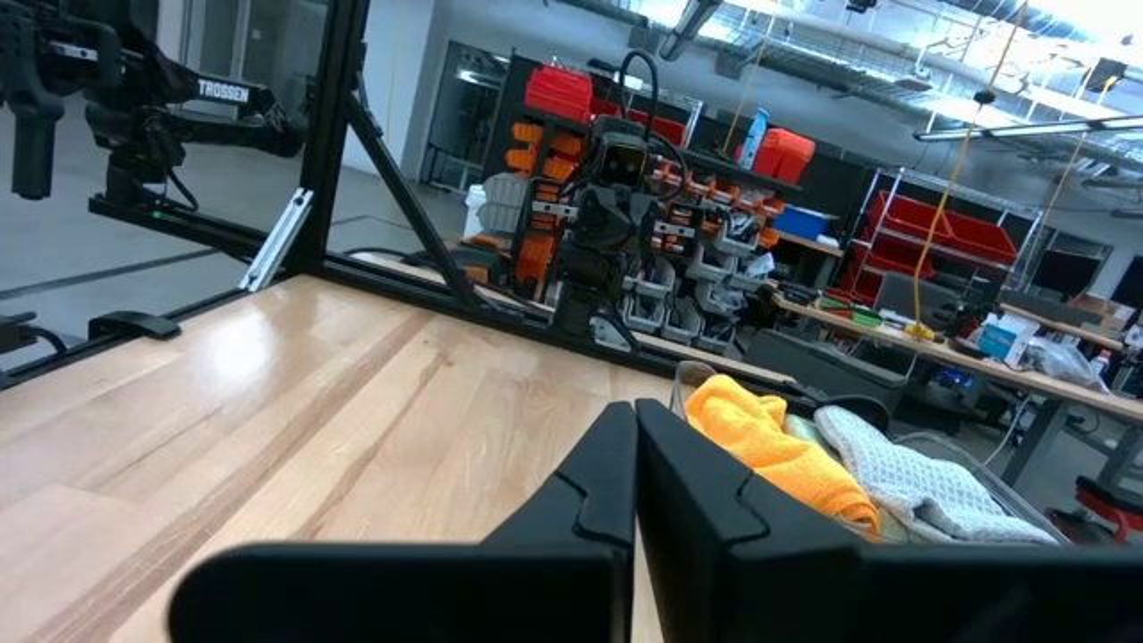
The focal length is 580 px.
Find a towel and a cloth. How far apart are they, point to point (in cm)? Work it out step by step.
Towel: at (736, 417), depth ≈ 42.7 cm
Cloth: at (954, 511), depth ≈ 35.2 cm
Gap in the image plane ≈ 12.3 cm
Depth gap = 42.7 − 35.2 = 7.5 cm
Distance = √(gap in the image plane² + depth gap²) = √(12.3² + 7.5²) = 14.4 cm
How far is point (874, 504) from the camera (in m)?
0.354
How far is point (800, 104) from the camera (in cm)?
486.8
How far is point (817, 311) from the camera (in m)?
2.261
